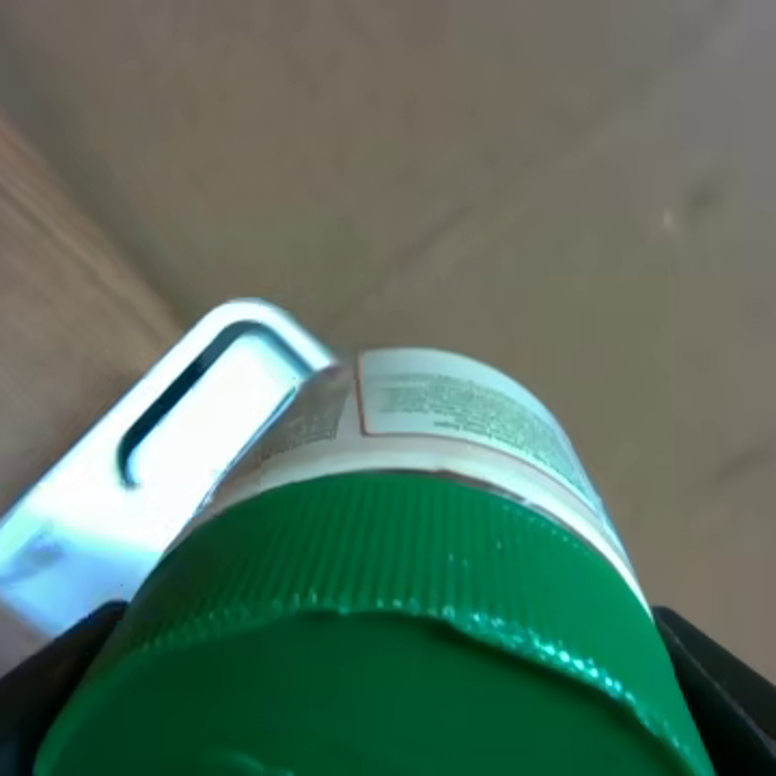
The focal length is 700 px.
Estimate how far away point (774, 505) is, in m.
0.274
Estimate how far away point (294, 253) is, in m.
0.329
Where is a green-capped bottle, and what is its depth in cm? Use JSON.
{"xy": [442, 410], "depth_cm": 9.4}
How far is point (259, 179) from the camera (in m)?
0.322
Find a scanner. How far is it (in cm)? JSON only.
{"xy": [119, 518], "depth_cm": 21.8}
